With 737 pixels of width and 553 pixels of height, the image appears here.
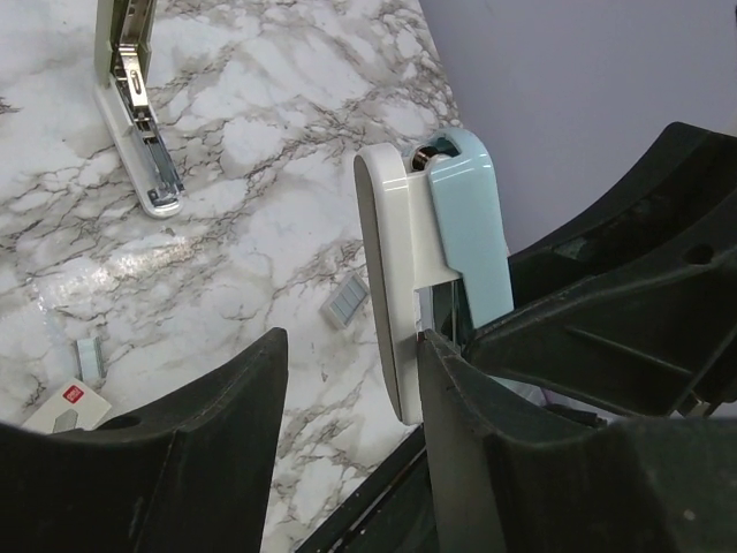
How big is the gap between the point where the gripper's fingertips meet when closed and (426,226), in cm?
4.4

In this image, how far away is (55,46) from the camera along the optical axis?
1.015ft

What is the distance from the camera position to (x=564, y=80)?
620mm

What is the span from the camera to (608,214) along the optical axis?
0.177 meters

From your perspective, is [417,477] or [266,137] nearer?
[266,137]

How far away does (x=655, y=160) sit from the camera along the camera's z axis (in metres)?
0.179

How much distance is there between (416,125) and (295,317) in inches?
13.08

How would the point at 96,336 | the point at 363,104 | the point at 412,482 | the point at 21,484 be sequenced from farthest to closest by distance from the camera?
1. the point at 363,104
2. the point at 412,482
3. the point at 96,336
4. the point at 21,484

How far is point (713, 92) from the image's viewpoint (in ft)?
1.741

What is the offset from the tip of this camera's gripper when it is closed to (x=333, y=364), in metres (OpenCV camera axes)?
(-0.030, 0.059, 0.279)

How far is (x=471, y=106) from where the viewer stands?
2.326ft

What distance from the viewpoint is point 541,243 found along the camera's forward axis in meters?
0.182

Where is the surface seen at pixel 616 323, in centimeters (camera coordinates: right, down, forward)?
(8.4, 1.4, 15.4)

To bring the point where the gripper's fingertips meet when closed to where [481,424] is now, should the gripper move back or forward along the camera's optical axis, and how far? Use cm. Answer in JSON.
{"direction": "back", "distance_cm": 7.7}

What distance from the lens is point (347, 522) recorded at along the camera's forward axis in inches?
16.06

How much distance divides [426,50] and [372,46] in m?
0.127

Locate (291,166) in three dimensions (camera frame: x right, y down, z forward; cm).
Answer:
(-7.7, -11.2, 43.7)

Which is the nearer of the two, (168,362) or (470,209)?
(470,209)

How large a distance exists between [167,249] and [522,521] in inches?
13.25

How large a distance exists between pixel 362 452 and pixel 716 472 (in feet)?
1.412

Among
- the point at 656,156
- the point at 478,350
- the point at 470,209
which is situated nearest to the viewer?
the point at 470,209

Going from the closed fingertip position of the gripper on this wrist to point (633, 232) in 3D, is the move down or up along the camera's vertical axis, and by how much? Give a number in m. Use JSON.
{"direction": "up", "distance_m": 0.039}

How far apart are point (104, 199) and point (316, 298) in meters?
0.192

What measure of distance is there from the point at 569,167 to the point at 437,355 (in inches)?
24.84

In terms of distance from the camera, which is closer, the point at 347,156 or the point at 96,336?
the point at 96,336

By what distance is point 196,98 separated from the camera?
0.378 m

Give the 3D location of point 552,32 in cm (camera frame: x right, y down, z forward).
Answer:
(24.7, -34.0, 61.0)
